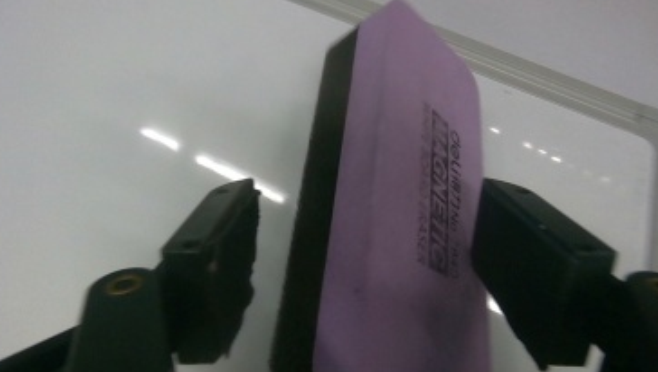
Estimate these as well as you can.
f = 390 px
how far apart the surface at [577, 190] and the surface at [300, 129]
(in centimetres) Round it. Number only.

11

how far apart the surface at [651, 282] and the surface at [432, 302]
(in centimetres) Round it. Number only.

4

how far apart the surface at [261, 141] and the purple whiteboard eraser seen at [396, 233]
(in centimetres) Round it. Number only.

8

how far apart the surface at [644, 80] and the surface at [51, 277]
(in centimetres) Round it. Number only.

27

Which is farther from the spot the photo was taken from, the surface at [651, 282] or the surface at [577, 190]?

surface at [577, 190]

